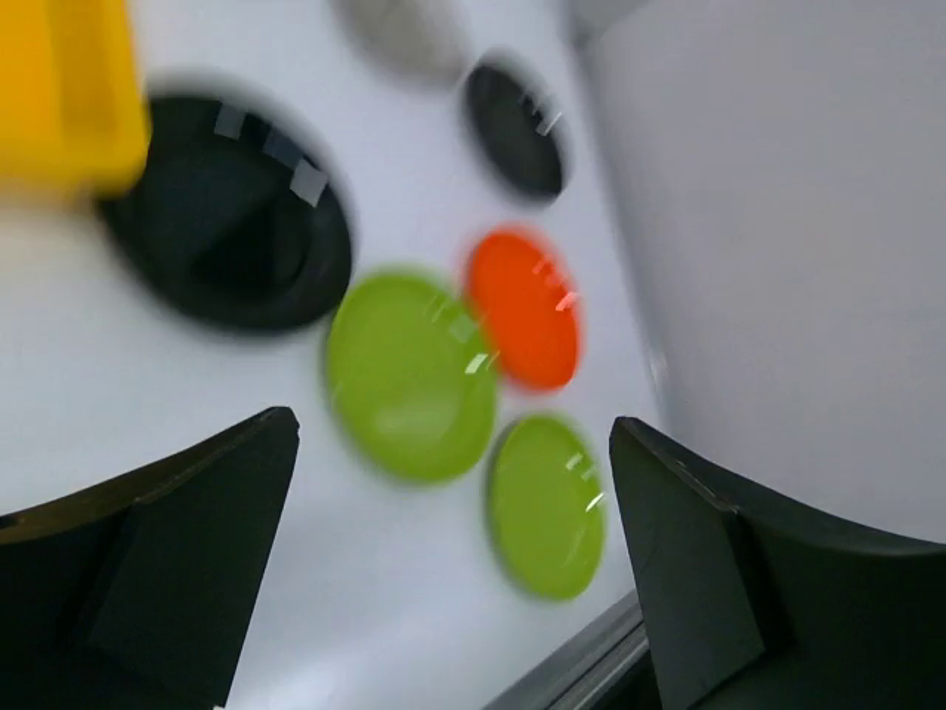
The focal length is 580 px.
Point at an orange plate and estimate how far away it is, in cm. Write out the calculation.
Location: (521, 289)
Endpoints: (492, 233), (565, 383)
Size in pixels = √((565 − 492)² + (383 − 233)²) = 167 px
Real size ≈ 14.9 cm
Depth = focal length × real size / size in pixels = 580 × 14.9 / 167 = 51.7 cm
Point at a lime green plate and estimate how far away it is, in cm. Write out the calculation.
Location: (411, 376)
Endpoints: (412, 272), (412, 479)
Size in pixels = 479 − 272 = 207 px
Real size ≈ 14.8 cm
Depth = focal length × real size / size in pixels = 580 × 14.8 / 207 = 41.5 cm
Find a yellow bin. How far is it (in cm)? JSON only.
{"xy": [74, 111], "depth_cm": 26.6}
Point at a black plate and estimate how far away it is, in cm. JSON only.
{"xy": [231, 225], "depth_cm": 32.8}
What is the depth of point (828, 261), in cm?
64.7
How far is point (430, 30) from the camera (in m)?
0.52
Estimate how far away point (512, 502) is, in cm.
44.7
